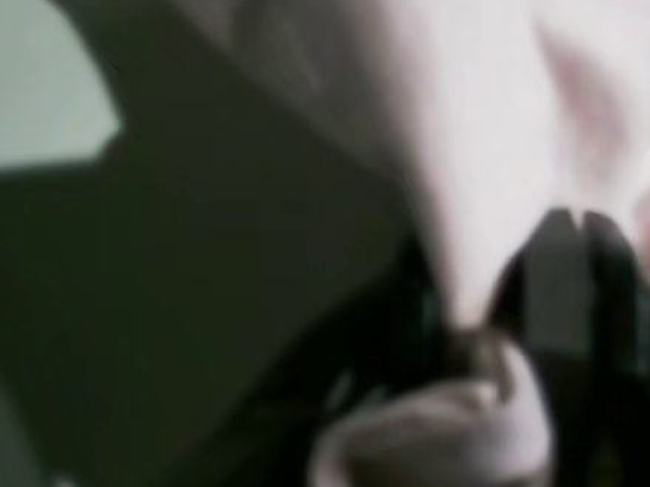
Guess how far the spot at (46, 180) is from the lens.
15 centimeters
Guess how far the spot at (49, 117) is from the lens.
15 centimeters
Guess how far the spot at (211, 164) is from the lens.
16 centimeters
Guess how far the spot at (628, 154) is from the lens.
17 centimeters
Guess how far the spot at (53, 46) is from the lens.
15 centimeters
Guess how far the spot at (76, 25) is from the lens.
15 centimeters
